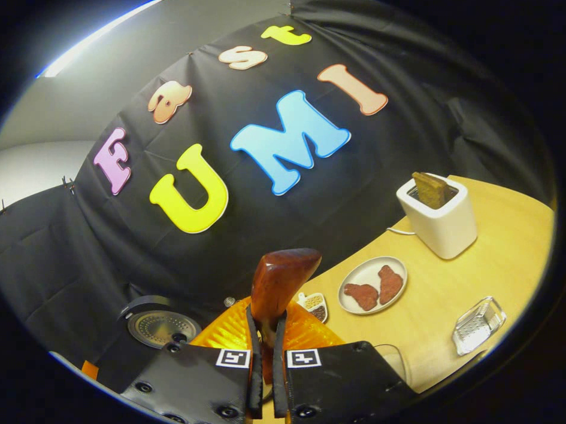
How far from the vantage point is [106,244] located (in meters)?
0.733

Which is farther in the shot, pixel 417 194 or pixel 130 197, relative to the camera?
pixel 130 197

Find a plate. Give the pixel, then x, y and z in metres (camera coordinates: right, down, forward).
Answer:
(372,284), at (0.256, 0.230, 0.463)

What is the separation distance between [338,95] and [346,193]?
44.9 centimetres

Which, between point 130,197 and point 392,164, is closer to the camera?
point 392,164

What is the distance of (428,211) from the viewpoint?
328mm

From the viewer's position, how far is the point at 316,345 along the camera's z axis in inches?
2.89

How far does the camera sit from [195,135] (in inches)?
26.01

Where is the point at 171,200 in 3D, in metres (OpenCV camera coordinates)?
(-0.461, -0.056, 0.700)

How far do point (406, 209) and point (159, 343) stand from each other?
0.810 meters

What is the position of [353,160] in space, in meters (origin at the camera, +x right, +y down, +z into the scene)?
(0.260, -0.214, 0.650)

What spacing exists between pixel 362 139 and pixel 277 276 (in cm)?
71.0

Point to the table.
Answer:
[505, 259]

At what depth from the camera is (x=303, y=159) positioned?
663mm

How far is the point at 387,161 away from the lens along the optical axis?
638mm

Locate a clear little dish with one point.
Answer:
(478, 325)

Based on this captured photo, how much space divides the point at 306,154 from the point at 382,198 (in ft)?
1.130

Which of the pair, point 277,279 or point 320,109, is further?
point 320,109

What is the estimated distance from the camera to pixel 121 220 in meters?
0.717

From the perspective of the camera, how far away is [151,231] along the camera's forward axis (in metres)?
0.721
